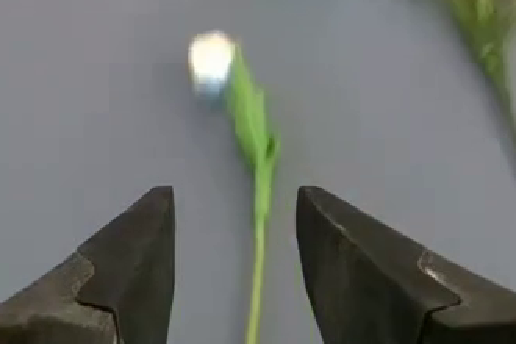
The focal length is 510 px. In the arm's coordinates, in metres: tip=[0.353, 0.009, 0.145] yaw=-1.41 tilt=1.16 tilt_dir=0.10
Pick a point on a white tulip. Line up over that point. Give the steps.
White tulip: pixel (213, 61)
Going straight down, the gripper lands: below the image
Gap right in the image ≈ 0.017 m
Gap up in the image ≈ 0.195 m
Image right, in the arm's axes = (cos(yaw), sin(yaw)) = (cos(-1.41), sin(-1.41)) = (0.160, -0.987)
Image up, in the arm's axes = (-sin(yaw), cos(yaw)) = (0.987, 0.160)
Move = gap right × image right + gap up × image up = 0.017 × (0.160, -0.987) + 0.195 × (0.987, 0.160) = (0.195, 0.014) m
New position = tip + move = (0.353, 0.009) + (0.195, 0.014) = (0.548, 0.023) m
Distance to move = √(0.195² + 0.014²) = 0.196 m
Lined up to begin with (within 0.02 m)? 0.196 ≥ 0.02, so no
